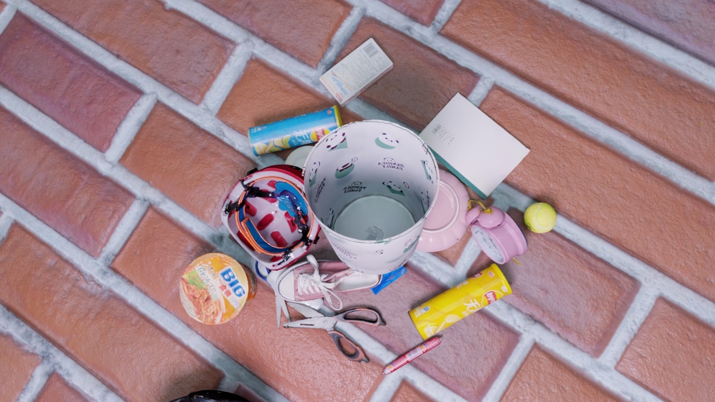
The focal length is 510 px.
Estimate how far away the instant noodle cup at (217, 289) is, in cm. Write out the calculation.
Edges: (179, 288), (256, 287)
Actual size ≈ 16.9 cm
Apparent size = √((256 - 179)² + (288 - 287)²) = 77 px
Distance from the camera = focal length × actual size / apparent size = 510 × 16.9 / 77 = 111.9 cm
